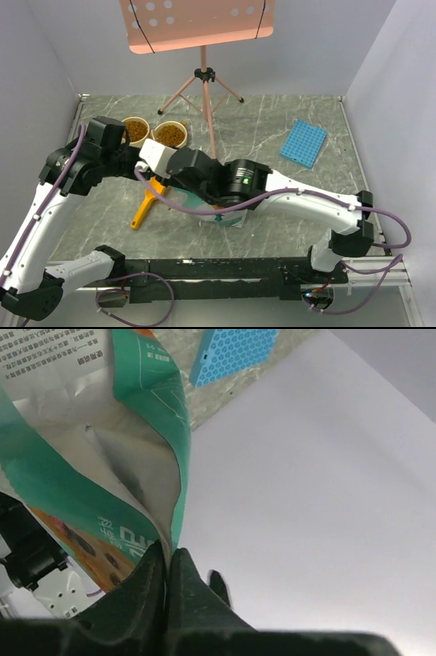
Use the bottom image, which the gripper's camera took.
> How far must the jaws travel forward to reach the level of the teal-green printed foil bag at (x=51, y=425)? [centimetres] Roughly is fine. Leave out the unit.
8
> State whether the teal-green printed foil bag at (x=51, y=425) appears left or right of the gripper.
left
